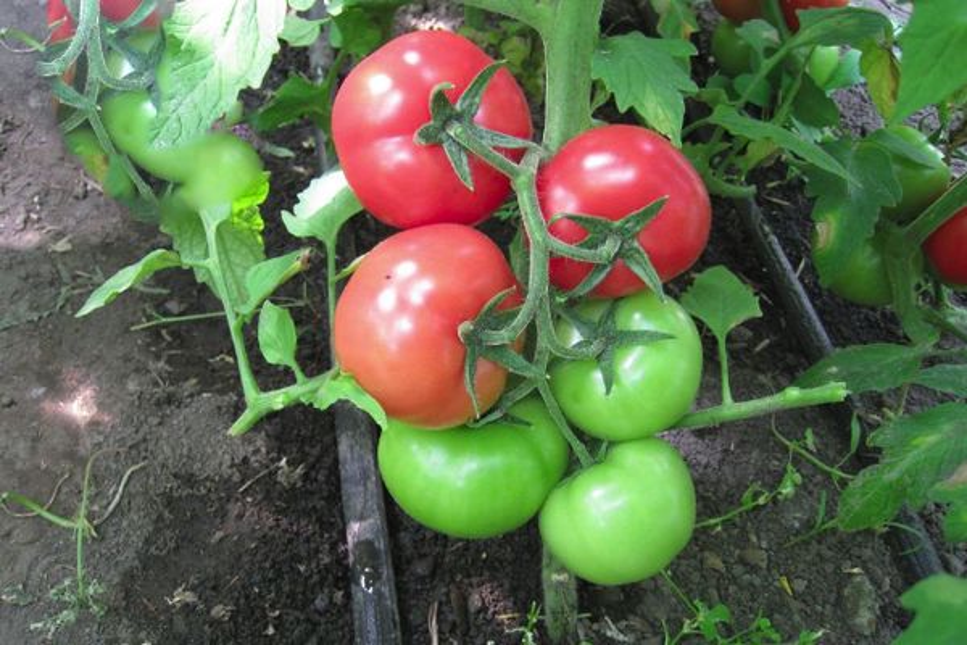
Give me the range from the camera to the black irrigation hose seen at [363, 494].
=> Roughly 0.624 m.
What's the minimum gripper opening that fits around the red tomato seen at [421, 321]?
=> Roughly 0.071 m.
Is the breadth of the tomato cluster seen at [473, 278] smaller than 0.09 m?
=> No.
